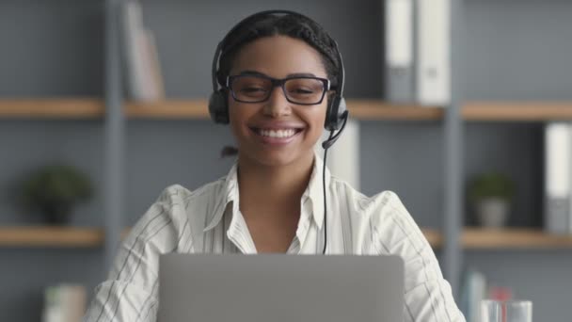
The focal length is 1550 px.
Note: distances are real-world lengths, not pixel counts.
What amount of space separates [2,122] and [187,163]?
710 millimetres

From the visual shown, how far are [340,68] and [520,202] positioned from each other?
2876mm

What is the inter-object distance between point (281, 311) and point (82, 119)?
12.9 feet

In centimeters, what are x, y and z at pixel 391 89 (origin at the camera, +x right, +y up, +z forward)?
(35, 24, 513)

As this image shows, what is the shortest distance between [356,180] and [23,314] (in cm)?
137

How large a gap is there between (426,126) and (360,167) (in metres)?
0.28

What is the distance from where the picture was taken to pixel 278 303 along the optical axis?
1783 mm

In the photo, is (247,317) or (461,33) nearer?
(247,317)

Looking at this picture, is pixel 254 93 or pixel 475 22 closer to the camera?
pixel 254 93

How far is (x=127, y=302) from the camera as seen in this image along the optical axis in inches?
97.0

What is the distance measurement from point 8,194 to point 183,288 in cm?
397

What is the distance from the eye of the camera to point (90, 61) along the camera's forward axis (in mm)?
5629

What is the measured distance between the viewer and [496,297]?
17.5ft

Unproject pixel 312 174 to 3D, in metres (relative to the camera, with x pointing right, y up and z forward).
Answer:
(0.05, -0.02, 2.74)

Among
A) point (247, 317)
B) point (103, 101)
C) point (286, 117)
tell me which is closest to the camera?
point (247, 317)

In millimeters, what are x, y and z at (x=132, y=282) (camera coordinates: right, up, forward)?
(-252, -200, 2537)

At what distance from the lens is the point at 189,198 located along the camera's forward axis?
2781mm

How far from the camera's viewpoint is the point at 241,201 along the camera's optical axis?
2.73m

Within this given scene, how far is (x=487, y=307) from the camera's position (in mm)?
2042

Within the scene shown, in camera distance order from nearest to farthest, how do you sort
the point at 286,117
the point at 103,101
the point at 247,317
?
1. the point at 247,317
2. the point at 286,117
3. the point at 103,101

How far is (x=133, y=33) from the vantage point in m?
5.14

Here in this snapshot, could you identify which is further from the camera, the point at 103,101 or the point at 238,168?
the point at 103,101

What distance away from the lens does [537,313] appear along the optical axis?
218 inches
